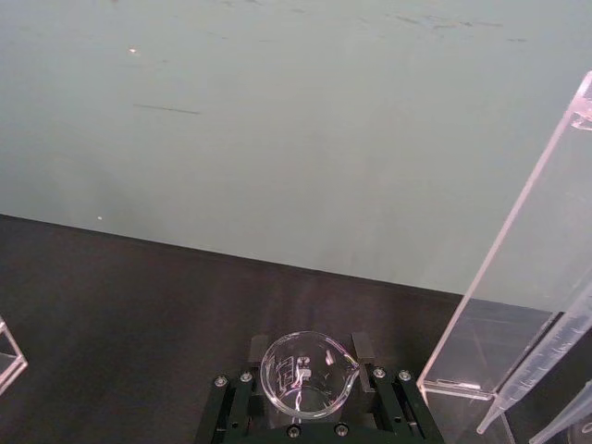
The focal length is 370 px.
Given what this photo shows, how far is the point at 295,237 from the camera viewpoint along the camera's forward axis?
759 mm

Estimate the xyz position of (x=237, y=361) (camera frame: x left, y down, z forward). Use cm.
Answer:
(3.6, 8.6, 22.7)

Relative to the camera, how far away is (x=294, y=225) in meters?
0.74

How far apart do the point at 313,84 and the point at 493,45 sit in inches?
10.02

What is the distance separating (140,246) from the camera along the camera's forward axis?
0.30m

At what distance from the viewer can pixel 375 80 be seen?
546 millimetres

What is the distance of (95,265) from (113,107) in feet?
1.50

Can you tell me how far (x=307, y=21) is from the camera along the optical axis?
51.2 cm

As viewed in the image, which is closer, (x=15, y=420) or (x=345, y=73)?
(x=15, y=420)

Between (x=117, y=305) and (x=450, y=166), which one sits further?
(x=450, y=166)

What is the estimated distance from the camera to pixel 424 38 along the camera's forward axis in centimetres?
50.2

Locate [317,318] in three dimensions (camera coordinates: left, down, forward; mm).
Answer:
(-16, 68, 259)

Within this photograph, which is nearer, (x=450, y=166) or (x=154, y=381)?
(x=154, y=381)

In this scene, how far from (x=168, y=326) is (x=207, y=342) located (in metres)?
0.03

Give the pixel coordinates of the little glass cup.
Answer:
[305, 374]

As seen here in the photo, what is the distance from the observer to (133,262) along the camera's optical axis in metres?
0.28

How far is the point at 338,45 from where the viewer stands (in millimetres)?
525

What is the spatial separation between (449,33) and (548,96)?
0.18 meters
